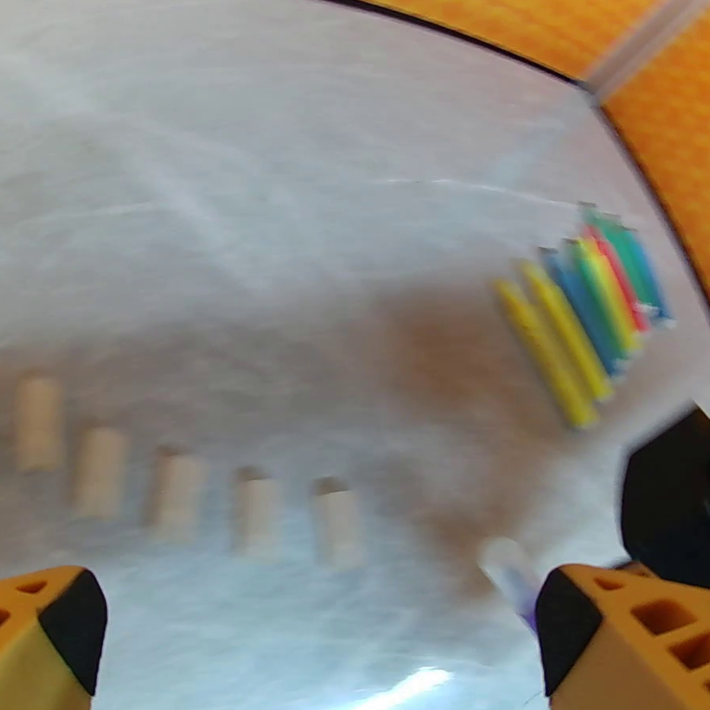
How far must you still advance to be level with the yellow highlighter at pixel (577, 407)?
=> 204 mm
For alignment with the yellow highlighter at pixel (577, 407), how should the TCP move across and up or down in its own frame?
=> right by 200 mm; down by 116 mm
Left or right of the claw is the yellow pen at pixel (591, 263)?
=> right
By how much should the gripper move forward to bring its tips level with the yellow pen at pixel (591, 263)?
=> 327 mm
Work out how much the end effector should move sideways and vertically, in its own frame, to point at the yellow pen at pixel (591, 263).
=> right by 267 mm; down by 55 mm
